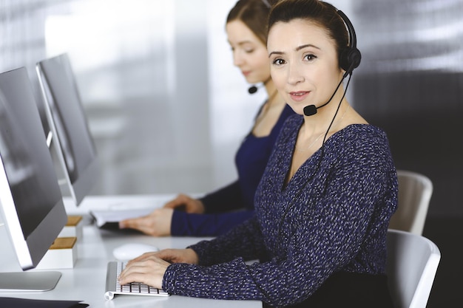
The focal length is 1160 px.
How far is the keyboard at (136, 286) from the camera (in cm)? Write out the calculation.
Endpoints: (104, 296), (168, 293)
Real span ≈ 13.2 cm
Span in pixels = √((168 − 104)² + (296 − 293)²) = 64 px
Distance from the camera = focal length × real span ÷ span in pixels = 1160 × 13.2 ÷ 64 = 239.2 cm
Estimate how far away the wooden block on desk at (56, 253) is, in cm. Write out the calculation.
Endpoints: (39, 262), (76, 262)
Real span ≈ 8.2 cm
Span in pixels = 76 − 39 = 37 px
Distance from the camera = focal length × real span ÷ span in pixels = 1160 × 8.2 ÷ 37 = 257.1 cm
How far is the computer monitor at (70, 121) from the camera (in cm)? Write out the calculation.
Endpoints: (49, 57), (88, 193)
Real span ≈ 35.5 cm
Span in pixels = √((88 − 49)² + (193 − 57)²) = 141 px
Distance from the camera = focal length × real span ÷ span in pixels = 1160 × 35.5 ÷ 141 = 292.1 cm
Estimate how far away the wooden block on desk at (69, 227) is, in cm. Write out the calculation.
Endpoints: (79, 215), (79, 239)
Real span ≈ 5.9 cm
Span in pixels = 239 − 215 = 24 px
Distance from the camera = focal length × real span ÷ span in pixels = 1160 × 5.9 ÷ 24 = 285.2 cm
